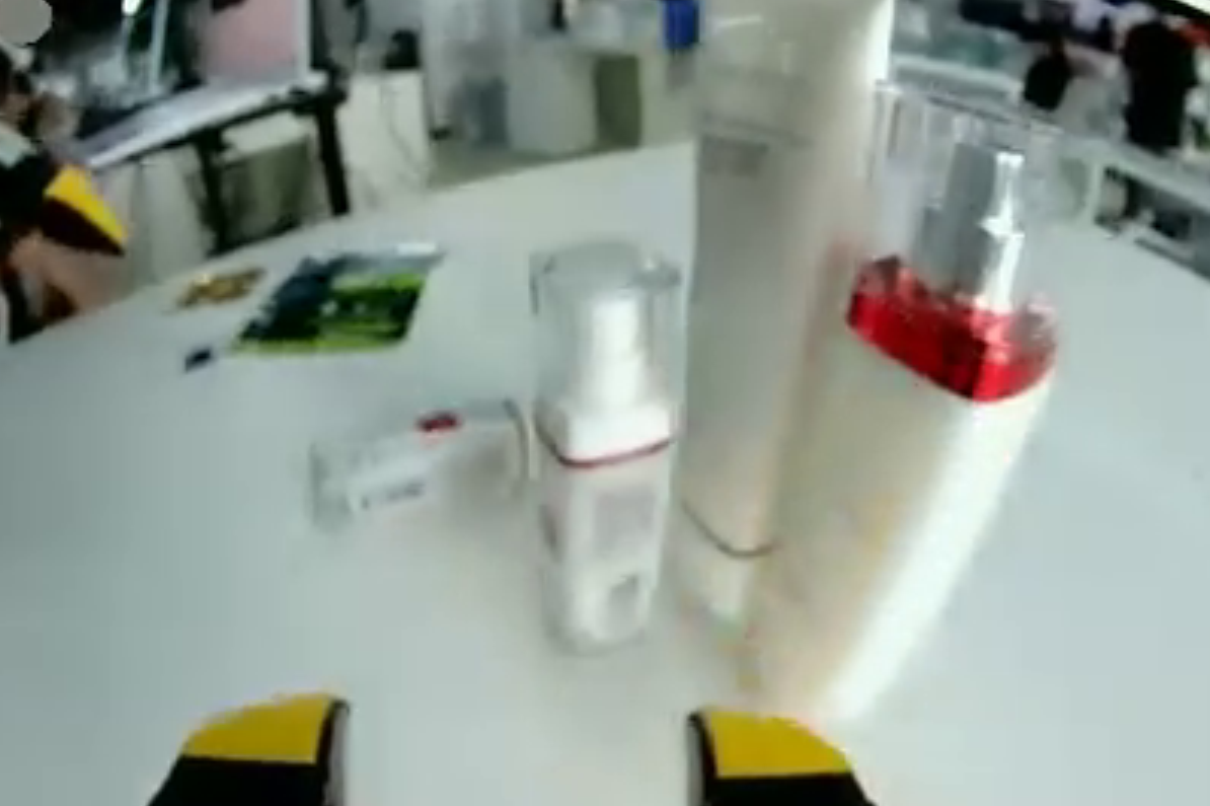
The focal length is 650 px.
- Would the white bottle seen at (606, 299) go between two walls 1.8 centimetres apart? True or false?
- False.
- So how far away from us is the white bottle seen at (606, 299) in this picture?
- 0.129 metres.
